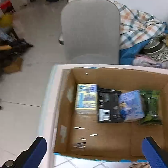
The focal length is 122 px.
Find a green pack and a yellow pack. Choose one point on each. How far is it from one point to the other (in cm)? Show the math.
Green pack: at (150, 104), depth ~ 34.2 cm
Yellow pack: at (86, 98), depth ~ 36.6 cm
Offset across the image ~ 19.7 cm
Depth offset = 36.6 - 34.2 = 2.4 cm
Distance = sqrt(offset across the image**2 + depth offset**2) = sqrt(19.7**2 + 2.4**2) = 19.8 cm
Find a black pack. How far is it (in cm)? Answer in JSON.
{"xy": [109, 104], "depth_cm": 38.5}
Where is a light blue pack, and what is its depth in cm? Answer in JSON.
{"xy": [131, 105], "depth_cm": 37.2}
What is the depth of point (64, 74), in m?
0.475
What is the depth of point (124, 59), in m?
0.906
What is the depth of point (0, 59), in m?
1.205
